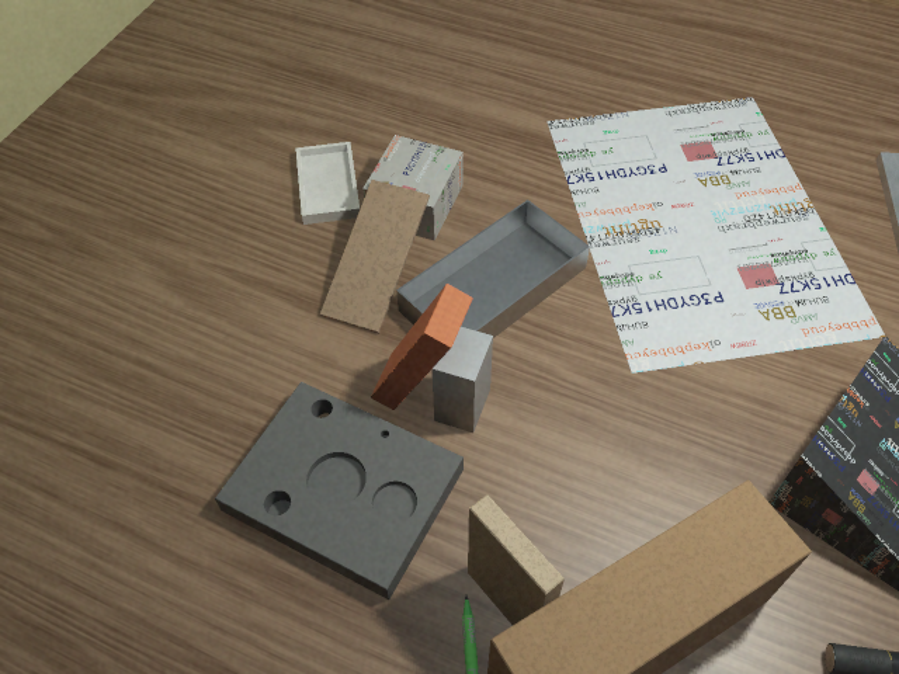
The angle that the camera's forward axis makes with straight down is 35 deg.
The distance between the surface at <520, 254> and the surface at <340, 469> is 10 inches.
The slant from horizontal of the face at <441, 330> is 24 deg.
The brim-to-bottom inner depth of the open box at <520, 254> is 1 inch.
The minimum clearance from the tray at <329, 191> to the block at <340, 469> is 7 inches.
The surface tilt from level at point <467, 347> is 0 deg.
